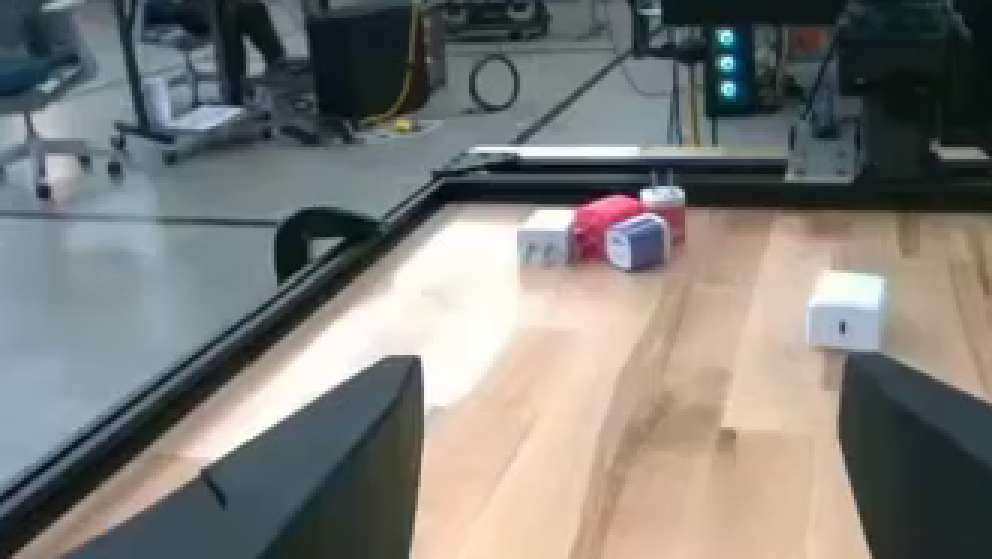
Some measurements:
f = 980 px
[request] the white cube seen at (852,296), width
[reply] 3.8cm.
